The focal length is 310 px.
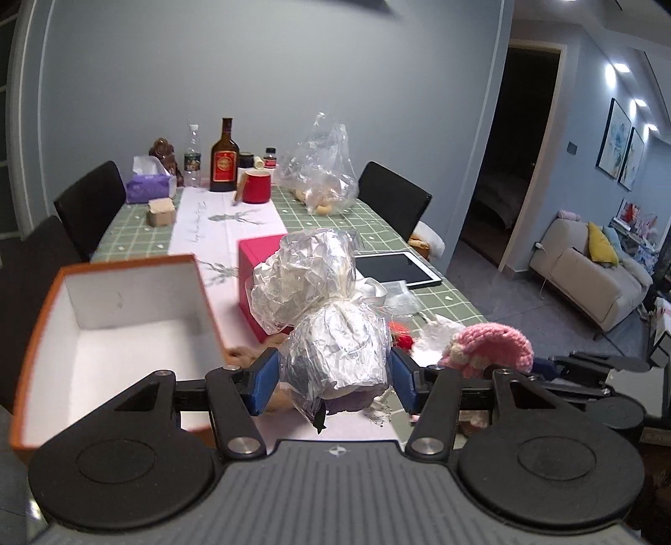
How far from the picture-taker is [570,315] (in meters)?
2.110

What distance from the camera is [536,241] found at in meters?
2.357

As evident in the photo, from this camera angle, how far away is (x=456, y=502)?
42 millimetres

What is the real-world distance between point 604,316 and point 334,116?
7.949ft

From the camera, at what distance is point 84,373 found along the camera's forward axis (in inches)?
12.31

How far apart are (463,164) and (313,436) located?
5.306ft

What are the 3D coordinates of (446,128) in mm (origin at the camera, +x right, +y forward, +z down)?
(551, 1360, -764)

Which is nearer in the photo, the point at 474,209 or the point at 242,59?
the point at 242,59

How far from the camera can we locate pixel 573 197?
2.242 metres

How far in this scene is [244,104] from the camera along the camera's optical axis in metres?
0.987

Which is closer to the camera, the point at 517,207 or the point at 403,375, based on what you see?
the point at 403,375

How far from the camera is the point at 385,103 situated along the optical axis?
1.182m

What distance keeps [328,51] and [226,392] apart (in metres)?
1.282

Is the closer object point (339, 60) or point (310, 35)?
point (310, 35)

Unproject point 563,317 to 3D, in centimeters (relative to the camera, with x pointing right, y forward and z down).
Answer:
(187.1, 206.0, 30.0)

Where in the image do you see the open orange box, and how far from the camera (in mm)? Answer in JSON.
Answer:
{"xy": [126, 331], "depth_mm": 405}

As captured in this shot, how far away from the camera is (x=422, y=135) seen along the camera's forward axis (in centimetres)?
133.6

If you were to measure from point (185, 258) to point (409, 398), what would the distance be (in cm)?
40.4
